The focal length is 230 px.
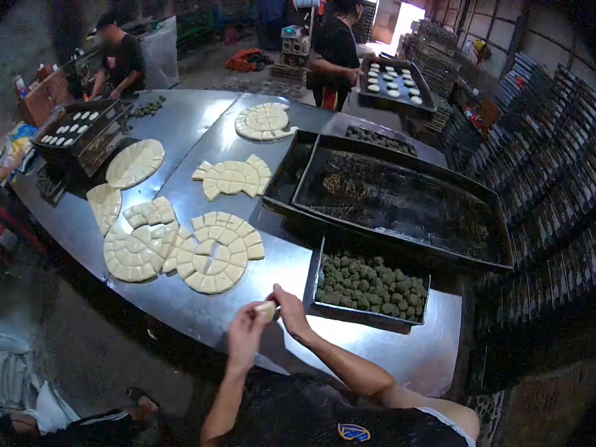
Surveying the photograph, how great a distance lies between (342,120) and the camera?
110.7 centimetres

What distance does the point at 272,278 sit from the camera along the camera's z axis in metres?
0.65

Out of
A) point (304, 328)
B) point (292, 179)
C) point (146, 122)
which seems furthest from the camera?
point (146, 122)

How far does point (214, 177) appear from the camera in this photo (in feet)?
2.61

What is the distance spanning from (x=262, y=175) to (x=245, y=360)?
24.89 inches

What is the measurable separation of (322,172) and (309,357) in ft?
1.92

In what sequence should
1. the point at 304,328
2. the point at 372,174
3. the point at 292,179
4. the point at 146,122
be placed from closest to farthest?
1. the point at 304,328
2. the point at 292,179
3. the point at 372,174
4. the point at 146,122

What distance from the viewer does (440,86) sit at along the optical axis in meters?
2.37

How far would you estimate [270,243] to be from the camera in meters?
0.70

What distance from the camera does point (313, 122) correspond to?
3.526ft

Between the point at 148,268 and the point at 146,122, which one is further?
the point at 146,122

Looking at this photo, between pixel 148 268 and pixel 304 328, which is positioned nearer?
pixel 304 328

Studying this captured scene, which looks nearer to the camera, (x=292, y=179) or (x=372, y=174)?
(x=292, y=179)

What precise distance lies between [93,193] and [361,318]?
3.844ft

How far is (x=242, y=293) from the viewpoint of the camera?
612 mm

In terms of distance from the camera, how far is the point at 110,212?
67.7cm

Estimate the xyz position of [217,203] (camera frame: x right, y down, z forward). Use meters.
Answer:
(-0.277, -0.071, 0.754)

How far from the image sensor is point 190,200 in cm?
74.8

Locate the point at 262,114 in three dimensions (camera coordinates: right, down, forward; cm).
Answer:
(-17.0, -54.4, 104.5)

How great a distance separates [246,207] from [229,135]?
0.43 m

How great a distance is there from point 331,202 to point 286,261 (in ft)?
0.74

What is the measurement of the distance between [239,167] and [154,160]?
425 millimetres

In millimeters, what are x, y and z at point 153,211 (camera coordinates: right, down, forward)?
(-511, -46, 701)
